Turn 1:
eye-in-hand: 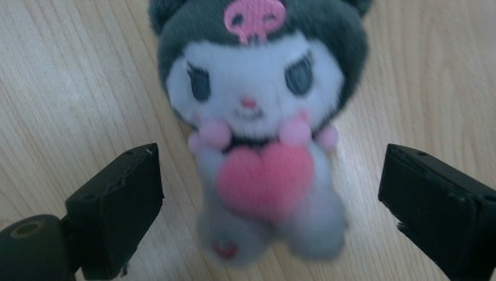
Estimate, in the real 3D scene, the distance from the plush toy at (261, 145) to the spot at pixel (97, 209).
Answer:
approximately 4.3cm
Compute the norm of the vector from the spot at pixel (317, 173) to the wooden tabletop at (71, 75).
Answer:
approximately 12.3cm
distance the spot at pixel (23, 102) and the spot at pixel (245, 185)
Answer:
approximately 12.6cm
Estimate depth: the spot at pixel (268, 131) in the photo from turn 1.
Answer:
approximately 6.9cm
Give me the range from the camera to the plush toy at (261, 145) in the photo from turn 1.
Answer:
approximately 7.0cm
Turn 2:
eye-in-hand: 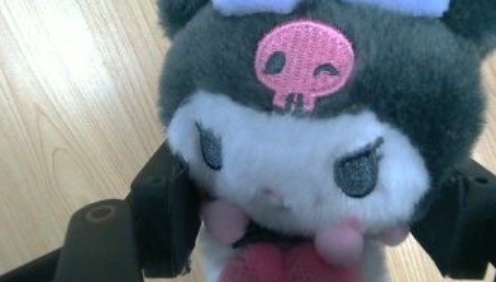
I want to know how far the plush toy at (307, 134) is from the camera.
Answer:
approximately 6.1cm
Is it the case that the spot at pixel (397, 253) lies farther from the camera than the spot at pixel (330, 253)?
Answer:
yes
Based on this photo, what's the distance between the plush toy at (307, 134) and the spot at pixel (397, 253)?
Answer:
approximately 19.9cm
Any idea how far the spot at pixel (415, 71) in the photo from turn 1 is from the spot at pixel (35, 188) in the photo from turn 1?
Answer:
approximately 19.9cm
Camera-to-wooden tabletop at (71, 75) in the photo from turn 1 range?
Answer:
approximately 12.1cm
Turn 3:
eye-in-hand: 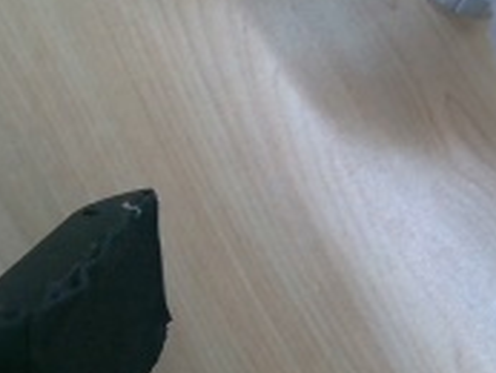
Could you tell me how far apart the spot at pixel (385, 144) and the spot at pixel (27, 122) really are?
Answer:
approximately 12.4cm
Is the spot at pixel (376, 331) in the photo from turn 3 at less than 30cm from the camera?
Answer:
yes
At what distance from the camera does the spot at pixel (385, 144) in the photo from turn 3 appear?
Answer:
approximately 22.0cm
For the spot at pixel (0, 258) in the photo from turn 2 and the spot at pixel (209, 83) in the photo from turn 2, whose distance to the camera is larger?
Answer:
the spot at pixel (0, 258) in the photo from turn 2
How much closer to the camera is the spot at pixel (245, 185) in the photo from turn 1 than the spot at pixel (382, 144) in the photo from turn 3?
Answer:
15.4cm
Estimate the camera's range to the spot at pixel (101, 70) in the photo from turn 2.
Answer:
approximately 21.9cm
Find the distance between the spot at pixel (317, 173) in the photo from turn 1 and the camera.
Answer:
approximately 7.1cm
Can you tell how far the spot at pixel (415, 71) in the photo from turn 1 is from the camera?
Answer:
approximately 12.3cm
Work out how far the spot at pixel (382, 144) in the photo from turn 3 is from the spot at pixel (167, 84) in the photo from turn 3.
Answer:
approximately 7.9cm
